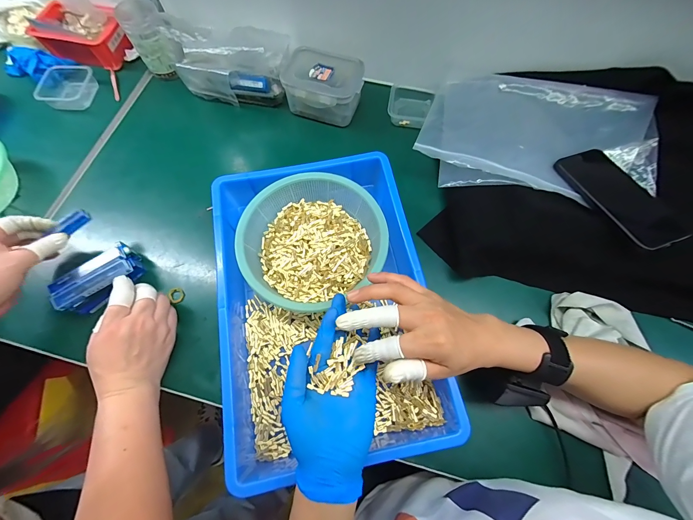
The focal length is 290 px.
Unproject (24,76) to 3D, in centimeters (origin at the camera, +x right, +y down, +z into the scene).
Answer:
(-60.9, -34.7, 55.0)

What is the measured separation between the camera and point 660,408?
0.933 feet

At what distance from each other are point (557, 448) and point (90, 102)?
0.887m

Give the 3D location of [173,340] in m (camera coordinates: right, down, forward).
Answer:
(-0.219, 0.101, 0.368)

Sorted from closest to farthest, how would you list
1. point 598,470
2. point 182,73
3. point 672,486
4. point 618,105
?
1. point 672,486
2. point 598,470
3. point 618,105
4. point 182,73

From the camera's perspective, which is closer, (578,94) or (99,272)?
(99,272)

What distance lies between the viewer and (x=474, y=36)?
2.613 feet

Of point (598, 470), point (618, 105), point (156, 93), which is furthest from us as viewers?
point (156, 93)

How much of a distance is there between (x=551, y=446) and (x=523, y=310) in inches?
6.33

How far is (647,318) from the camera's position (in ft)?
1.353

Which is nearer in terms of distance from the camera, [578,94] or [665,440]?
[665,440]

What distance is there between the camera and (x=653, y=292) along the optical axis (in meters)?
0.388

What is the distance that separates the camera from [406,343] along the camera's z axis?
25.6 centimetres

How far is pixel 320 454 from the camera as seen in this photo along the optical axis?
0.811 ft

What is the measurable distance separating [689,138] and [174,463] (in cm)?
124.1

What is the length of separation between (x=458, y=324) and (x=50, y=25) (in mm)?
816

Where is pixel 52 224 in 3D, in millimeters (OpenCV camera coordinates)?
(-384, -47, 379)

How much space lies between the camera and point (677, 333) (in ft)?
1.338

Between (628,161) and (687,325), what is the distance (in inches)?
9.42

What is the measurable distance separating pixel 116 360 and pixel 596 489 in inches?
21.59

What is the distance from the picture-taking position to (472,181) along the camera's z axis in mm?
413

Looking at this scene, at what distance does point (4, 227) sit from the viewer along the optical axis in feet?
1.144

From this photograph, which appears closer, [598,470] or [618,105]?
[598,470]
